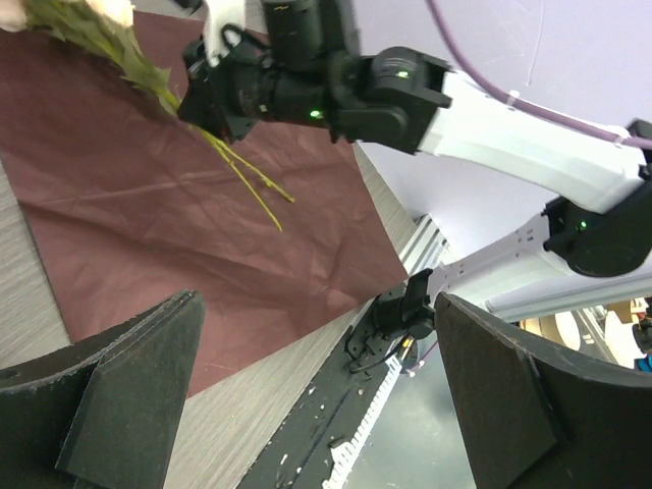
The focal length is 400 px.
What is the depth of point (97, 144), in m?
0.481
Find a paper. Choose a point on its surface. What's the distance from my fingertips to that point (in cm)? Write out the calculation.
Where the fingertips would meet: pixel (317, 295), depth ≈ 14.9 cm
Paper: pixel (139, 214), depth ≈ 48.6 cm
Forward = object depth - fingertip depth = 48.6 - 14.9 = 33.7 cm
Right of the fingertips ≈ -22.6 cm
Down from the fingertips ≈ -5.8 cm
Distance = √(forward² + right² + down²) = √(33.7² + (-22.6)² + (-5.8)²) = 41.0 cm
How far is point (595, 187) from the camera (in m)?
0.341
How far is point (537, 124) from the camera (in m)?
0.326
